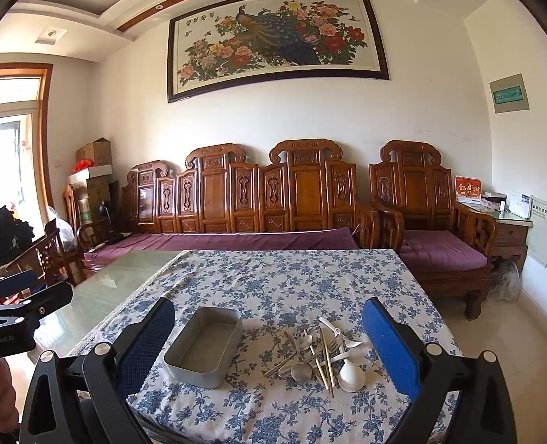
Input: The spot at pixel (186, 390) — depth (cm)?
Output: 33.7 cm
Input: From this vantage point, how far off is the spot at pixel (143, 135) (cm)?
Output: 180.9 cm
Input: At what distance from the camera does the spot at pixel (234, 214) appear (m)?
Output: 1.708 m
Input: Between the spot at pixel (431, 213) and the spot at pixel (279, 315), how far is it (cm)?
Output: 145.8 cm
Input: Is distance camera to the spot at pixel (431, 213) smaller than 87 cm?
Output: no
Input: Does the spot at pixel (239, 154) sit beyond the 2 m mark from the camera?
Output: no
